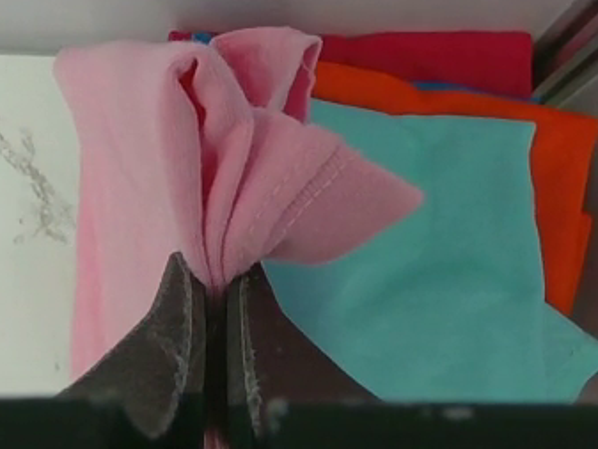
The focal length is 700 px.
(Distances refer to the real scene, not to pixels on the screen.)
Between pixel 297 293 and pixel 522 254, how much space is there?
114mm

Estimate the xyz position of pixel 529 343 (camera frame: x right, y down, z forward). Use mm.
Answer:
(108, 56, 345)

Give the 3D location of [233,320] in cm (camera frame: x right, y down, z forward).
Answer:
(-1.0, 1.4, 10.6)

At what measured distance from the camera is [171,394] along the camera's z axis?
0.078m

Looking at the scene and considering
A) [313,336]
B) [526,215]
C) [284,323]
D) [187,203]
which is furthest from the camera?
[526,215]

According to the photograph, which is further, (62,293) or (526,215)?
(62,293)

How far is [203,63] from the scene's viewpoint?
0.136 m

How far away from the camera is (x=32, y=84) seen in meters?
0.445

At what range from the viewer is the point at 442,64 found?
43.4 cm

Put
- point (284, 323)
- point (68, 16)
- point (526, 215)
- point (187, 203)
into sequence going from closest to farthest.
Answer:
point (284, 323)
point (187, 203)
point (526, 215)
point (68, 16)

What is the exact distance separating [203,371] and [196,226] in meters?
0.046

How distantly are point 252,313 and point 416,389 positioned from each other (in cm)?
24.3

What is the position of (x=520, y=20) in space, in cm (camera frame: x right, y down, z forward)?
(13.2, -12.2, 42.1)

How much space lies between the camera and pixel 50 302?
16.47 inches

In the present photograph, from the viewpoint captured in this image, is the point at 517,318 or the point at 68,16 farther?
the point at 68,16

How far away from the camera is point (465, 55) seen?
1.425ft

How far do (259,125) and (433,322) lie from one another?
0.750 feet

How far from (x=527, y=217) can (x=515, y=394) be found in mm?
87

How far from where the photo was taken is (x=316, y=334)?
337 mm

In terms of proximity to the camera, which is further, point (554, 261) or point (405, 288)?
point (554, 261)

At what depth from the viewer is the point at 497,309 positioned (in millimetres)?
348

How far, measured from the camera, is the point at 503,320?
347 millimetres

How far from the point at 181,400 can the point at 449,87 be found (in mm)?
370
